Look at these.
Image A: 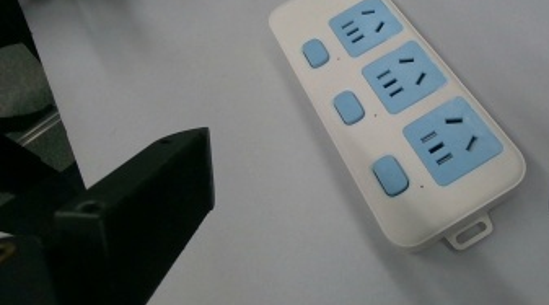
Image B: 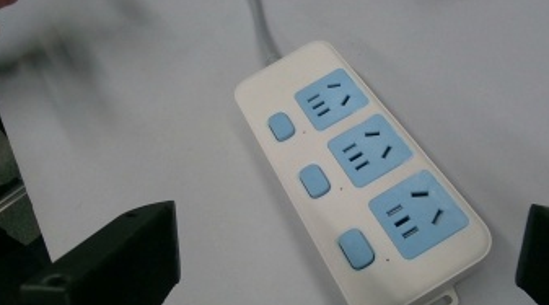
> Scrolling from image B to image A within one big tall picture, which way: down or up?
Down
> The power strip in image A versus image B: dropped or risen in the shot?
Risen
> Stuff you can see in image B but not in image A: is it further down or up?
Up
